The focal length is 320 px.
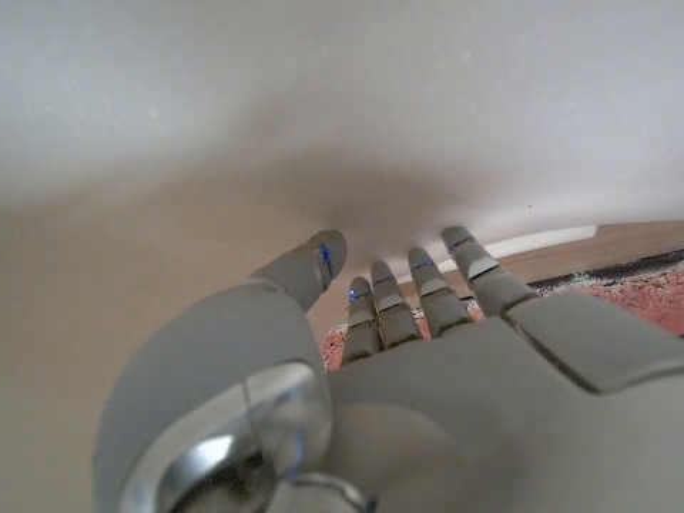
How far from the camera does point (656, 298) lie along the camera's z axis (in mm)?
292

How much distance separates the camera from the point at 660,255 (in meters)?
0.300

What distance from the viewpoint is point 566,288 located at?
332mm

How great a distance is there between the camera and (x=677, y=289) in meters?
0.287

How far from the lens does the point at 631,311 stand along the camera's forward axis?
11.73 inches
